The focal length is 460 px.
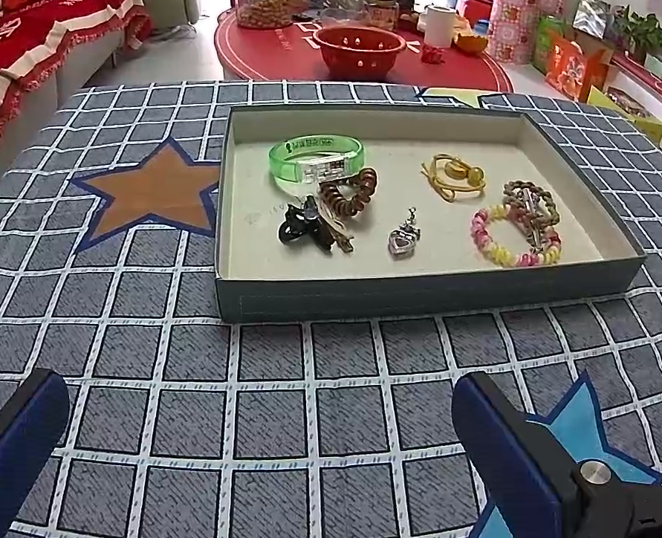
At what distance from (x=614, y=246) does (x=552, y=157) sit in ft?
0.366

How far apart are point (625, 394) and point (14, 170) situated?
0.513 m

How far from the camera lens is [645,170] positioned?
43.3 centimetres

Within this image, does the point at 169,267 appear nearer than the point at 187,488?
No

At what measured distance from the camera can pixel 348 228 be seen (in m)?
0.312

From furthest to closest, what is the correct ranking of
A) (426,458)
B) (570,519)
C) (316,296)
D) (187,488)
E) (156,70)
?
(156,70) > (316,296) > (426,458) > (187,488) > (570,519)

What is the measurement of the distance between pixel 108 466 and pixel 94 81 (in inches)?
86.44

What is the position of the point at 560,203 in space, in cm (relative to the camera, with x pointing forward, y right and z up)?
(36.2, 20.2, 5.2)

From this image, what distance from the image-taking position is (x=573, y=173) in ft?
1.148

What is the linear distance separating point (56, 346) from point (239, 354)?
4.21 inches

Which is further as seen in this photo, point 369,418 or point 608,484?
point 369,418

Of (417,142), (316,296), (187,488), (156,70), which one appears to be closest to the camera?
(187,488)

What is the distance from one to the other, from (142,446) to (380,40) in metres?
0.886

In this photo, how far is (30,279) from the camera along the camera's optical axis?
0.259m

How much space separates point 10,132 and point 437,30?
112.1 centimetres

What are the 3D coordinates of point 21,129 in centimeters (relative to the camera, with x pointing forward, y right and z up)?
(98.9, -82.5, 37.3)

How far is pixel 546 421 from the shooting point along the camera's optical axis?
21.8 cm

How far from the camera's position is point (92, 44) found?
4.755 feet

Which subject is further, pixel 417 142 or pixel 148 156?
pixel 417 142

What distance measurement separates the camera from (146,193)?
0.331m

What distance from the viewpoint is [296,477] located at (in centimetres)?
19.2

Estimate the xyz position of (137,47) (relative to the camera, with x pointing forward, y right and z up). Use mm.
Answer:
(2001, -961, 1141)

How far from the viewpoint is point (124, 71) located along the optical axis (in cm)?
193.0
